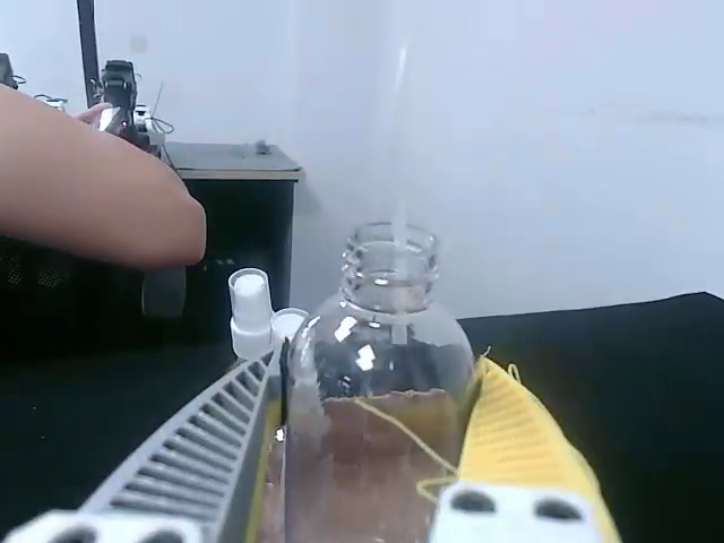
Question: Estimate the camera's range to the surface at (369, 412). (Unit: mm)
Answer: 105 millimetres

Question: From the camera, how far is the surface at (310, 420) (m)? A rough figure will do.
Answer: 0.11 metres

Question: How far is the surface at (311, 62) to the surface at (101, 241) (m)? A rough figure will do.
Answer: 1.42 metres

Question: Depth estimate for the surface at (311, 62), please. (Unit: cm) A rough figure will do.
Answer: 167 centimetres

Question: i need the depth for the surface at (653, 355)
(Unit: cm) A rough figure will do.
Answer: 55 centimetres

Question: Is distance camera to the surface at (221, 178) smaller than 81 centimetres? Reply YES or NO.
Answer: NO

